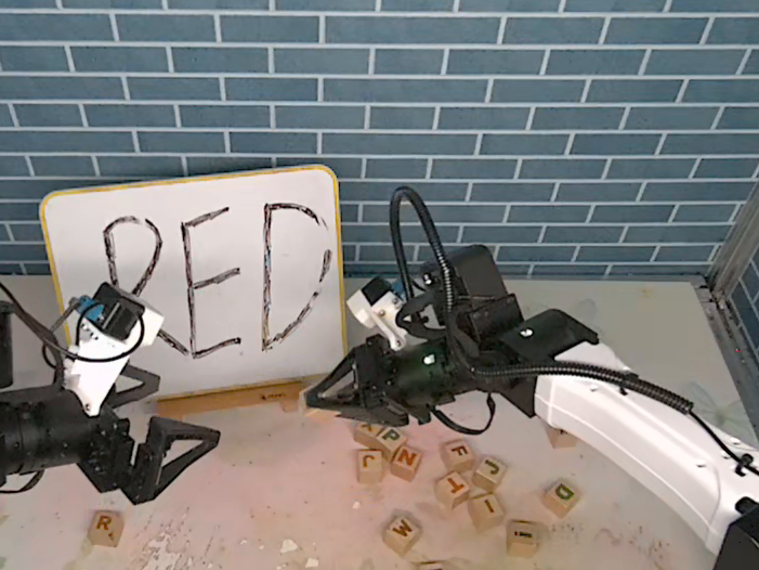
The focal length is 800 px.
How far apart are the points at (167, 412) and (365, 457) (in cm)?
26.9
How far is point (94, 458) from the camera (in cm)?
60.6
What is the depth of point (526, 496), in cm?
98.9
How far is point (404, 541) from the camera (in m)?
0.936
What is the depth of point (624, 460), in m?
0.572
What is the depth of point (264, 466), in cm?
103.0
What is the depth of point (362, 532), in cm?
97.5
